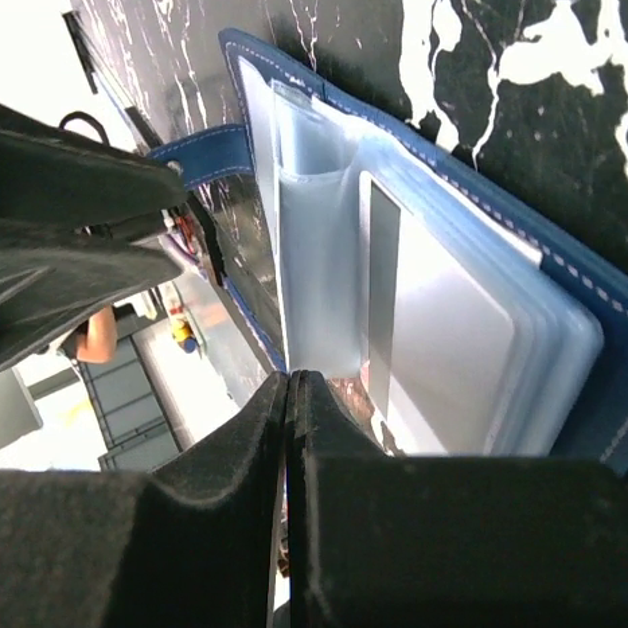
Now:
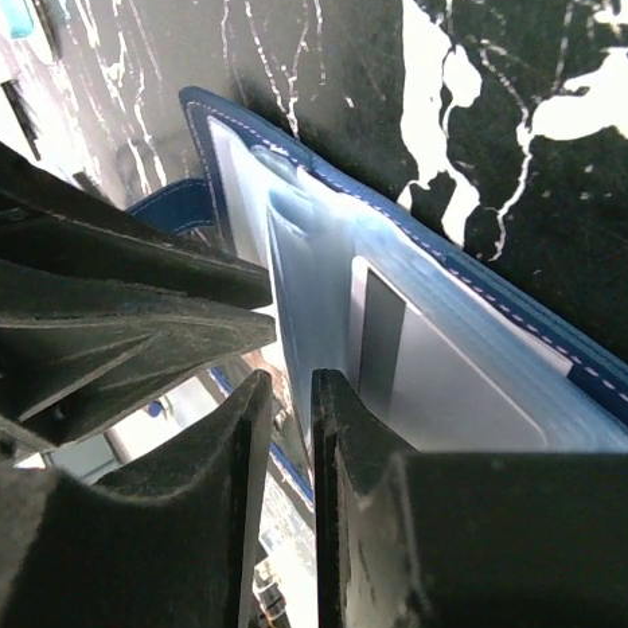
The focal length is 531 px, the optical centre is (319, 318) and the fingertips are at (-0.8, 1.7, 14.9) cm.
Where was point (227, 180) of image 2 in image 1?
[253, 115]
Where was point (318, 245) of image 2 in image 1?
[327, 167]
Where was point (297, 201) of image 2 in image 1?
[309, 125]
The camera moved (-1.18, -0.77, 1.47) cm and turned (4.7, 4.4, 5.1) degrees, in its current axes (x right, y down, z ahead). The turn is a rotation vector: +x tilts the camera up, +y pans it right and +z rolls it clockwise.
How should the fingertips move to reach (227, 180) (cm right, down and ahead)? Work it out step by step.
In image 1: (253, 115)
Lens distortion: small
Corrected for the turn = (253, 115) rotated by (-4.7, -4.4, -5.1) degrees = (198, 169)
Shift in x = 198 - 227 = -29 px
Pixels from centre = 198 - 319 = -121 px
Depth = (focal length * move right - pixels from centre * move ahead) / shift = (531 * (-1.18) - (-121) * 1.47) / (-29) = (-626.58 - (-177.87)) / (-29) = -448.71 / (-29) = 15.5 cm
Right of the camera = (x - centre x) * depth / focal length = (227 - 319) * 15.5 / 531 = -2.7 cm
Down from the camera = (y - centre y) * depth / focal length = (180 - 318) * 15.5 / 531 = -4.0 cm
From the fingertips = (right, down, depth) - fingertips = (-2.7, -4.0, 15.5) - (-0.8, 1.7, 14.9) = (-1.9, -5.7, 0.6) cm
Between the fingers? no
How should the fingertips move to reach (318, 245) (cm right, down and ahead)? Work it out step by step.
In image 1: (327, 167)
Lens distortion: small
Corrected for the turn = (327, 167) rotated by (-4.7, -4.4, -5.1) degrees = (275, 214)
Shift in x = 275 - 318 = -43 px
Pixels from centre = 275 - 319 = -44 px
Depth = (focal length * move right - pixels from centre * move ahead) / shift = (531 * (-1.18) - (-44) * 1.47) / (-43) = (-626.58 - (-64.68)) / (-43) = -561.9 / (-43) = 13.1 cm
Right of the camera = (x - centre x) * depth / focal length = (318 - 319) * 13.1 / 531 = 0.0 cm
Down from the camera = (y - centre y) * depth / focal length = (245 - 318) * 13.1 / 531 = -1.8 cm
From the fingertips = (right, down, depth) - fingertips = (0.0, -1.8, 13.1) - (-0.8, 1.7, 14.9) = (0.8, -3.5, -1.8) cm
Between the fingers? no
